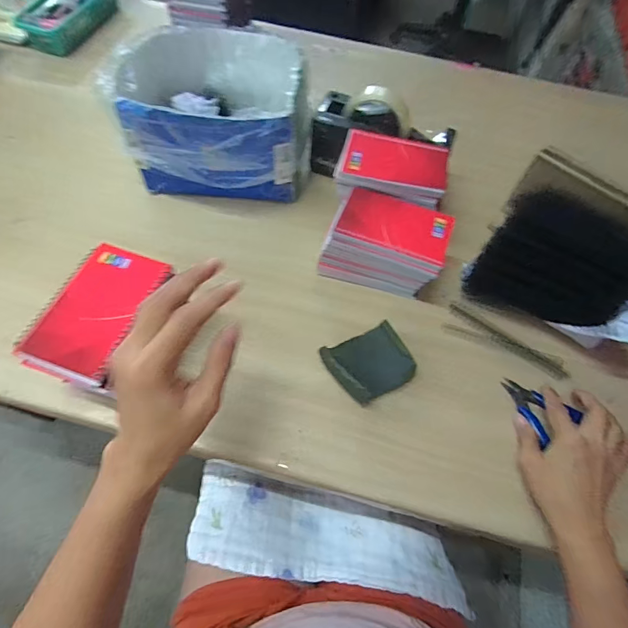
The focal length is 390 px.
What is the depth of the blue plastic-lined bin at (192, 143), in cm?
55.1
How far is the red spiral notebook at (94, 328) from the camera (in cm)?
36.4
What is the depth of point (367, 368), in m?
0.423
